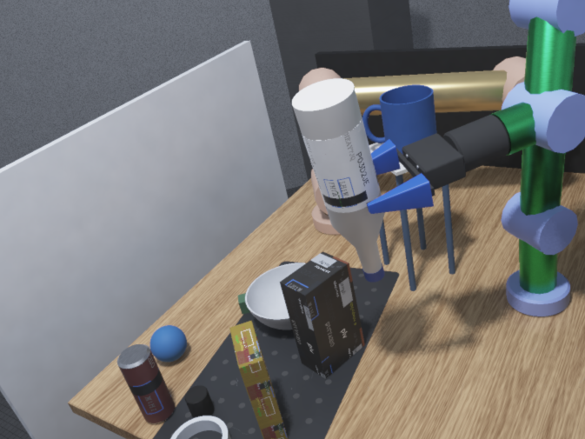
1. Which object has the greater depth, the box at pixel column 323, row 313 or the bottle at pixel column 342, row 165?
The more distant is the box.
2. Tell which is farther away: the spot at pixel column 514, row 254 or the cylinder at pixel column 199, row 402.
That would be the spot at pixel column 514, row 254.
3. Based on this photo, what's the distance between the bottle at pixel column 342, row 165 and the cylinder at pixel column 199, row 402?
Around 18.4 inches, point to point.
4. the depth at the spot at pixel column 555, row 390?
33.1 inches, roughly.
